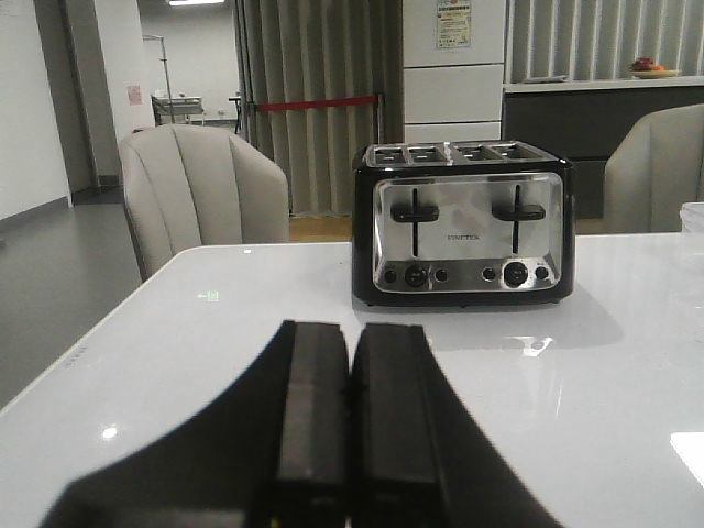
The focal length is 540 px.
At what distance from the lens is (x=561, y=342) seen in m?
0.558

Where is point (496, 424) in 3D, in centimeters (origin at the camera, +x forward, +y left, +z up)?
(43.0, -11.4, -14.6)

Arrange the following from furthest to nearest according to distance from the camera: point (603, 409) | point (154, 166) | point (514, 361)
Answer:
point (154, 166), point (514, 361), point (603, 409)

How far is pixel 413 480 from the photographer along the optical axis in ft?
0.232

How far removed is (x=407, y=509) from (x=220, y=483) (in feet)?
0.079

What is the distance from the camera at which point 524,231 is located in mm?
623

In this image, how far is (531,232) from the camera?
62.3 cm

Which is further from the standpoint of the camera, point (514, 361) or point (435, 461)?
point (514, 361)

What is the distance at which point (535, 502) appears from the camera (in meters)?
0.069

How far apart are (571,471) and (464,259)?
29.1 cm

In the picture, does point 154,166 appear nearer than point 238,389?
No

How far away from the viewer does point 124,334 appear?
24.34 inches

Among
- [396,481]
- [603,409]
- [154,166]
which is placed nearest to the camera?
[396,481]

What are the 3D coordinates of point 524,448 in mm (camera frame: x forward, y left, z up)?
(401, -126, -154)

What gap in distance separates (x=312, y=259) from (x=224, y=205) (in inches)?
29.77

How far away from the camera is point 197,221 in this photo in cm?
149.8

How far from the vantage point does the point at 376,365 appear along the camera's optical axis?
0.097 meters

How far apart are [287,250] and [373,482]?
844 millimetres

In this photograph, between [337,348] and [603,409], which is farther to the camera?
[603,409]

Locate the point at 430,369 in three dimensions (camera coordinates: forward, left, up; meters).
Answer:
(0.098, -0.014, -0.023)

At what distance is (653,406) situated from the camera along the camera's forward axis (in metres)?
0.446

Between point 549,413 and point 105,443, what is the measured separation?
0.356m
